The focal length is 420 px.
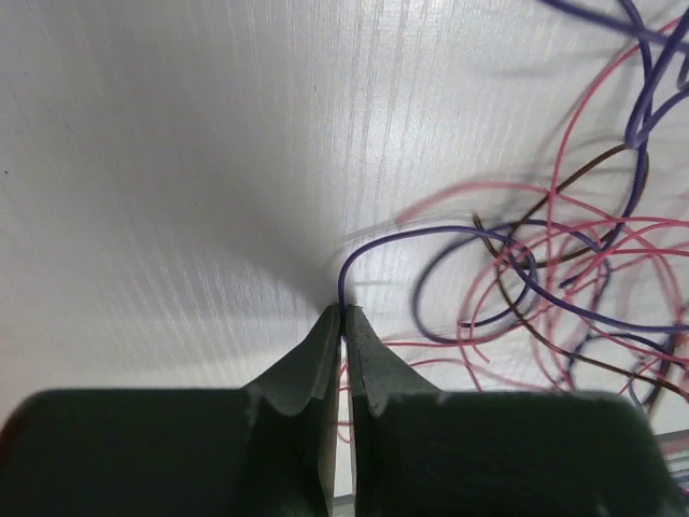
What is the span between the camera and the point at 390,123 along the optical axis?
109 mm

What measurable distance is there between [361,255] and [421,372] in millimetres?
77

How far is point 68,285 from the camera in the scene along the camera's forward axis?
0.125 m

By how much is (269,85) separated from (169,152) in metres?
0.030

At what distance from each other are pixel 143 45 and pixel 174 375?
11.4 centimetres

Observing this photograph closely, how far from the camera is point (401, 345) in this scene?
0.172 meters

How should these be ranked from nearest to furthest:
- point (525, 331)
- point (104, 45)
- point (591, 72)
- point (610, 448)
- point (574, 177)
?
point (610, 448), point (104, 45), point (591, 72), point (574, 177), point (525, 331)

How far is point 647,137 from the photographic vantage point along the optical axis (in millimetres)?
124

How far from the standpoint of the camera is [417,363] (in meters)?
0.183

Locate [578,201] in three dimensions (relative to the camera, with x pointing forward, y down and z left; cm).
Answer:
(13.7, -2.3, -8.2)

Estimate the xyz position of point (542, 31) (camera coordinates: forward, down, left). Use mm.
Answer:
(100, -58, -51)

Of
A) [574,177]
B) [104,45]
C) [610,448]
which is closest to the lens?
[610,448]

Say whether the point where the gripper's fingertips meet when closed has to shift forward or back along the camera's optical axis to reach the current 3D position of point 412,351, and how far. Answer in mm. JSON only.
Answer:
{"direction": "forward", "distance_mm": 27}

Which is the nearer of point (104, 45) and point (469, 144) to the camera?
point (104, 45)

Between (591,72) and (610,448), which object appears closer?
(610,448)

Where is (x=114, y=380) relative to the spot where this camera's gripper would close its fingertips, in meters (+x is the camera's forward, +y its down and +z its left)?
(0.006, 0.023, 0.078)

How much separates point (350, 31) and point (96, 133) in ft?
0.206

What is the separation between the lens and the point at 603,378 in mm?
218

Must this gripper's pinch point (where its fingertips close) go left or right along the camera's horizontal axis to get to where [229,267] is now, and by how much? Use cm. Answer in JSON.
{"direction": "left", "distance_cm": 3.0}

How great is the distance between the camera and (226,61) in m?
0.093

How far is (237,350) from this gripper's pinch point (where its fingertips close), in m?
0.037

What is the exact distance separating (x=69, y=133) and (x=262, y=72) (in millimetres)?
46

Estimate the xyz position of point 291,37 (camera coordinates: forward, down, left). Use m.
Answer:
(0.092, -0.052, 0.009)

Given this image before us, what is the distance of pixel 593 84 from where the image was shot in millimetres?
111

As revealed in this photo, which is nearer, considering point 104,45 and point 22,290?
point 104,45

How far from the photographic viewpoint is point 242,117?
10.2cm

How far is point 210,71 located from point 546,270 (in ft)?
0.431
